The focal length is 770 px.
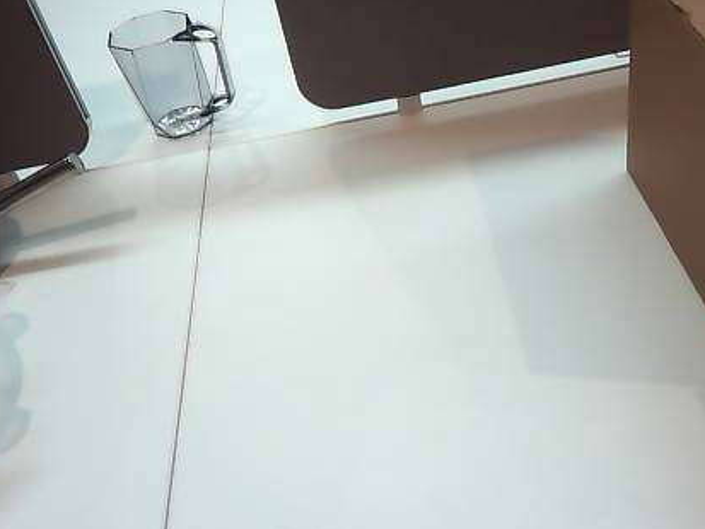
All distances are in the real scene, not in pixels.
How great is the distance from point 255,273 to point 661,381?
313mm

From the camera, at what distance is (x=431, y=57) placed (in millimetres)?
710

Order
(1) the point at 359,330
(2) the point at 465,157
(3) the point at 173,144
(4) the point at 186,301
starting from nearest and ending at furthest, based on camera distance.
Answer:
(1) the point at 359,330
(4) the point at 186,301
(2) the point at 465,157
(3) the point at 173,144

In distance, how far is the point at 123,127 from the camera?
33.31 inches

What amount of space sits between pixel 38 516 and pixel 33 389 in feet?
0.369

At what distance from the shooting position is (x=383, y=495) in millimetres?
447

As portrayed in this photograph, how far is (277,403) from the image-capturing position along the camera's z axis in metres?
0.514

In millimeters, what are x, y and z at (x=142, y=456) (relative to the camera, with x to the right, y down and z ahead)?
(-134, 123, 503)

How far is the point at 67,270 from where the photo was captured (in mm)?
669

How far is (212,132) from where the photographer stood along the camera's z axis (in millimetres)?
804

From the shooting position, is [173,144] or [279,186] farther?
[173,144]

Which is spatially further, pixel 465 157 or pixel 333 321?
pixel 465 157

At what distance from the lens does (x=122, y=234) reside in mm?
694

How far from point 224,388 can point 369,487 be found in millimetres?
134

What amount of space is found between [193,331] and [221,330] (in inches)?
0.84

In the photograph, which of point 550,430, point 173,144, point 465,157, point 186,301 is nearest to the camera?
point 550,430

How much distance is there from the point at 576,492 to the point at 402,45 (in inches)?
17.05

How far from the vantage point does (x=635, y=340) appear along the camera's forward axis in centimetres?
49.6

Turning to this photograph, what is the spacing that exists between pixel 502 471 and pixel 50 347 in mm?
357

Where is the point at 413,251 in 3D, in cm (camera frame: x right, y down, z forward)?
(4.8, -1.0, 60.4)

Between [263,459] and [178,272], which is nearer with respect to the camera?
[263,459]

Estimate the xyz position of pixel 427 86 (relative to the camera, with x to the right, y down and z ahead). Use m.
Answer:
(0.071, -0.169, 0.730)

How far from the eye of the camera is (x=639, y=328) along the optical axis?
0.503m
